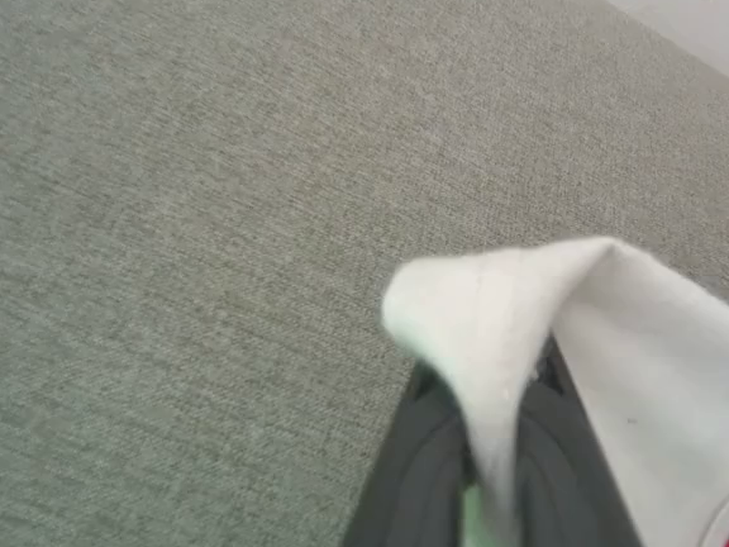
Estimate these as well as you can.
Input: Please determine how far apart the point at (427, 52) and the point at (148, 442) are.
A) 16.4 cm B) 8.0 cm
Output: A
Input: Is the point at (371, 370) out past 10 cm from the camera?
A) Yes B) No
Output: A
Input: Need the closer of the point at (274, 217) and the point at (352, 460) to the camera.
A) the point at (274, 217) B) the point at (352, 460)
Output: B
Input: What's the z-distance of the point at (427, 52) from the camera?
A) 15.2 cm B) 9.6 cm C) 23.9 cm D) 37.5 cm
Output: C
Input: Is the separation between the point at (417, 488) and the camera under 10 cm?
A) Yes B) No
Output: A
